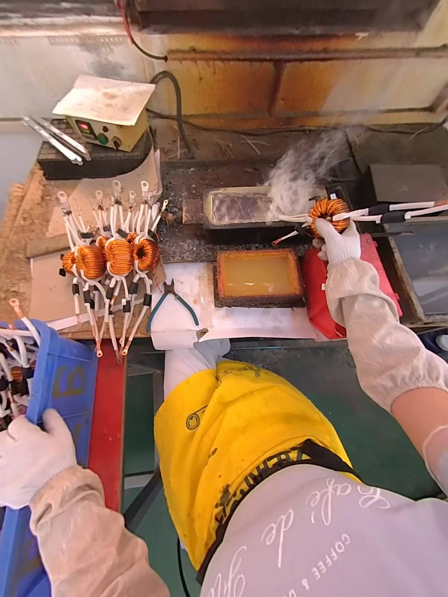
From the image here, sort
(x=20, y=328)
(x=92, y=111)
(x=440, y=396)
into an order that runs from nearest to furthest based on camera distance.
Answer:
(x=440, y=396), (x=20, y=328), (x=92, y=111)

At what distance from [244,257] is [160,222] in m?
0.284

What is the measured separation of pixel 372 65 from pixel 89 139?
96.4 centimetres

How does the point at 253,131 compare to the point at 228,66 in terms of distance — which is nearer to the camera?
the point at 228,66

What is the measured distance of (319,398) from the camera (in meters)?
1.158

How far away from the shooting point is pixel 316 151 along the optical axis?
21.47 inches

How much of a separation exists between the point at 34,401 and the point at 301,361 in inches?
46.07

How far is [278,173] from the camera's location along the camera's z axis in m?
0.527

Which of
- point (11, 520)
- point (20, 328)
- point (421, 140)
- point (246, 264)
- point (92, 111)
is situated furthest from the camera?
point (421, 140)

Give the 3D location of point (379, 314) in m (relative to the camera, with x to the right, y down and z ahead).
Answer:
(0.257, 0.027, 0.357)

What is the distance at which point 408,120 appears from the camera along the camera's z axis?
32.74 inches

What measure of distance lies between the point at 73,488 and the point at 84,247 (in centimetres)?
46.9

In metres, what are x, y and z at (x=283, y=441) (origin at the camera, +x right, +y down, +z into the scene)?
(0.105, 0.254, 0.383)

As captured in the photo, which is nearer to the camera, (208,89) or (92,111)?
(92,111)

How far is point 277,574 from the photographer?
177 mm

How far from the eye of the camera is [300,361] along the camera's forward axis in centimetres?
123.5

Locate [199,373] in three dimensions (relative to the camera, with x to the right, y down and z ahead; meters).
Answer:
(-0.059, 0.181, 0.521)

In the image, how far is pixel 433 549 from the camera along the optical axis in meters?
0.161

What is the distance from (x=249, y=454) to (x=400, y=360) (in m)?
0.289

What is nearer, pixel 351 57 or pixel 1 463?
pixel 1 463

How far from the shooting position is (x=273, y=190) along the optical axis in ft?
1.757

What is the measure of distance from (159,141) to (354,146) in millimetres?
722

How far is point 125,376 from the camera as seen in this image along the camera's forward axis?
1.892ft
